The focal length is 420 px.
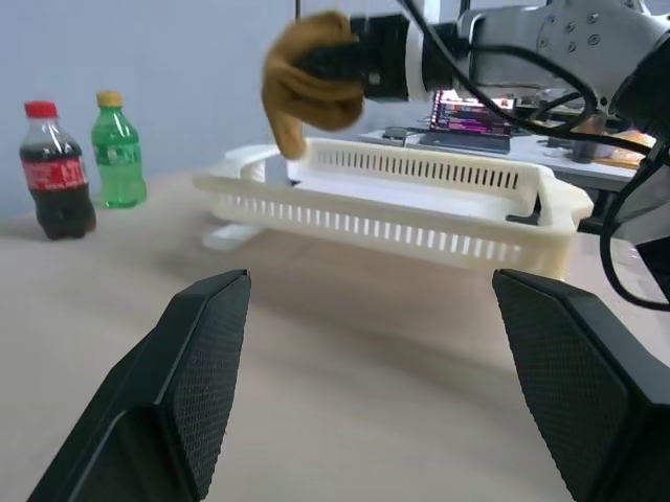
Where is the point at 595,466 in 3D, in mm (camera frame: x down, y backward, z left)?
(34, -64, -41)

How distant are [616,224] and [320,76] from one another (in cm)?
23.6

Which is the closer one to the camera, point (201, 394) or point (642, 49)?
point (201, 394)

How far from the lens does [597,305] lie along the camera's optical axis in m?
0.071

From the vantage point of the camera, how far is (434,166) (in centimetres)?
53.1

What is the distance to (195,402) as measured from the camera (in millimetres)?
65

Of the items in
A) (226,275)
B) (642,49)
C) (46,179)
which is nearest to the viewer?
(226,275)

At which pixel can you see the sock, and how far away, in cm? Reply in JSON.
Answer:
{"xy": [309, 77], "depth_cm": 30.2}

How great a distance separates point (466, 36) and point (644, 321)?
0.288m

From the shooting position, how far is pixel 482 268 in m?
0.322

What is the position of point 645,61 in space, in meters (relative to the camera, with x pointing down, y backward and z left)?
(-0.107, -0.227, -0.171)

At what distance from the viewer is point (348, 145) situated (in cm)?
57.1

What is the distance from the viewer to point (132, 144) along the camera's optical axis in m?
0.548

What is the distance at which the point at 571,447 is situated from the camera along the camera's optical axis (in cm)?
7.0

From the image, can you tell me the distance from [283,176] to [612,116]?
380mm

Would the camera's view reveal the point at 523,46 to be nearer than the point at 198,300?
No

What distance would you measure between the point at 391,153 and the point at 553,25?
30.5 centimetres

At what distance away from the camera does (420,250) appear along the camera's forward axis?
334mm
